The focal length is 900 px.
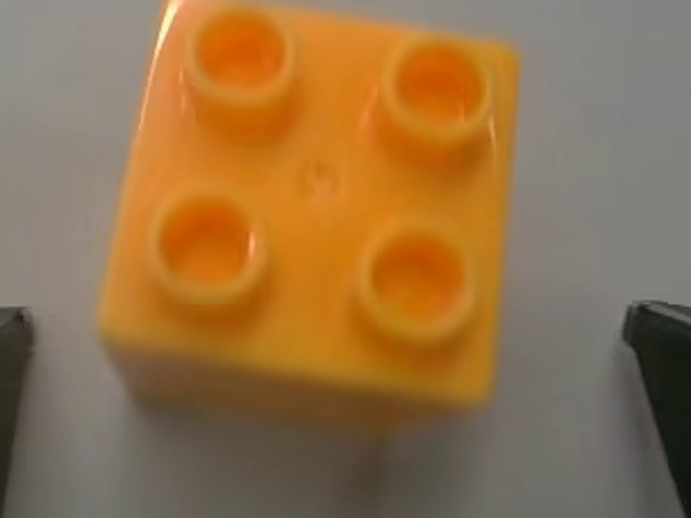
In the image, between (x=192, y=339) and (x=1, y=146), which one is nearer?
(x=192, y=339)

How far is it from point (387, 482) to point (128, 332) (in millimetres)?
38

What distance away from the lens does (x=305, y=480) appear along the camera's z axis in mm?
97

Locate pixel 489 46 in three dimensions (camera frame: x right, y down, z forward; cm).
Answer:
(1.3, -2.0, 8.5)

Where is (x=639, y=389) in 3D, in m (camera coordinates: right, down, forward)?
(0.033, 0.015, 0.106)

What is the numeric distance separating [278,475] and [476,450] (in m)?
0.022

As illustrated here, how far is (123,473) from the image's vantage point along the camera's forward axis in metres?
0.094

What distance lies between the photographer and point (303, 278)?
0.255 feet

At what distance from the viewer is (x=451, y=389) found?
0.077 m

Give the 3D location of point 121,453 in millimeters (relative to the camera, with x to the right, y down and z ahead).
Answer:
(-24, 21, 95)

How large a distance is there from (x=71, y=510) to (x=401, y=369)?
0.041 metres

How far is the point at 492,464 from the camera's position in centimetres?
10.0

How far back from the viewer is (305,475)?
0.319 feet

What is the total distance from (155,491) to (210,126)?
0.040 metres

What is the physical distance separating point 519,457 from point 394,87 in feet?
0.148

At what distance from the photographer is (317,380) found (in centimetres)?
7.7

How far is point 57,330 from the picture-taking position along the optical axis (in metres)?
0.098

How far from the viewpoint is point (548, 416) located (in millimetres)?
103
